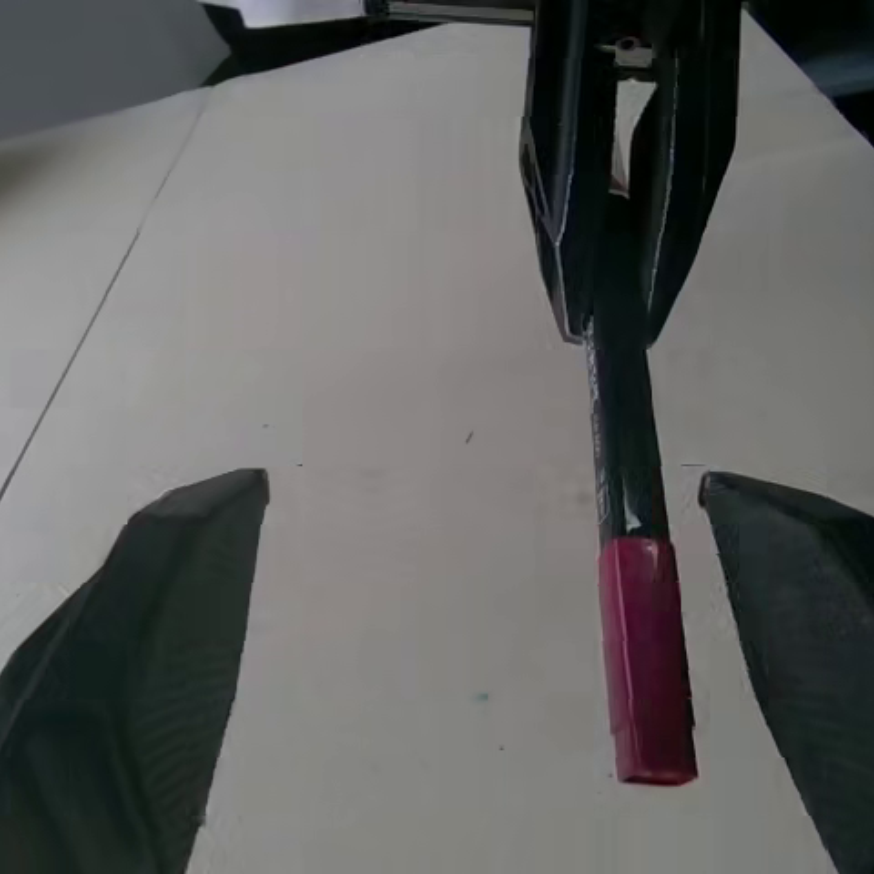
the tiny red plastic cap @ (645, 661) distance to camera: 10 centimeters
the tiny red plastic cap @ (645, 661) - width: 1 centimeter
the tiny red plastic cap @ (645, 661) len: 3 centimeters
